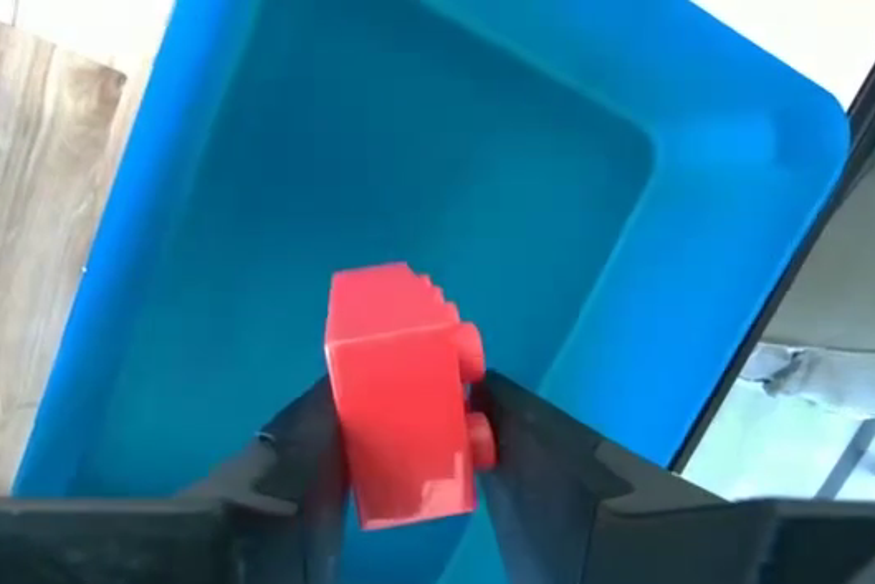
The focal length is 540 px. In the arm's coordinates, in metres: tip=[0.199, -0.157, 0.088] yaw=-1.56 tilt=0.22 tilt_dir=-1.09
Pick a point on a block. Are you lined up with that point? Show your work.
Block: at (402, 397)
Going straight down, the gripper lands at: (420, 396)
Error right in the image ≈ -0.010 m
Error up in the image ≈ 0.011 m
Image right, in the arm's axes = (cos(yaw), sin(yaw)) = (cos(-1.56), sin(-1.56)) = (0.011, -1.000)
Image up, in the arm's axes = (-sin(yaw), cos(yaw)) = (1.000, 0.011)
Move = error right × image right + error up × image up = -0.010 × (0.011, -1.000) + 0.011 × (1.000, 0.011) = (0.011, 0.010) m
New position = tip + move = (0.199, -0.157) + (0.011, 0.010) = (0.210, -0.147) m
Distance to move = √(0.011² + 0.010²) = 0.015 m
Lined up (within 0.02 m)? 0.015 < 0.02, so yes
